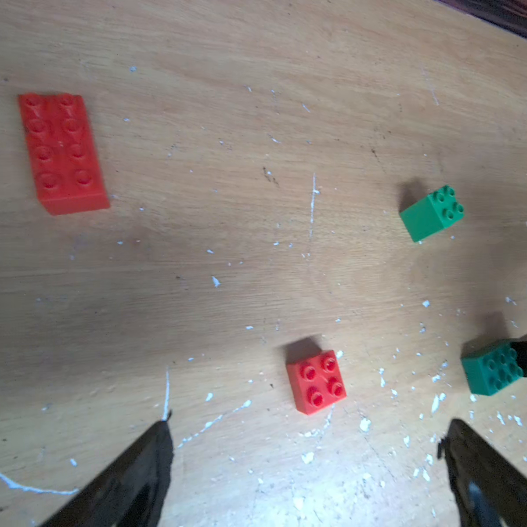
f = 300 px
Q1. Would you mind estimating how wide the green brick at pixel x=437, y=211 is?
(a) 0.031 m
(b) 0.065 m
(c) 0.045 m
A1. (a)

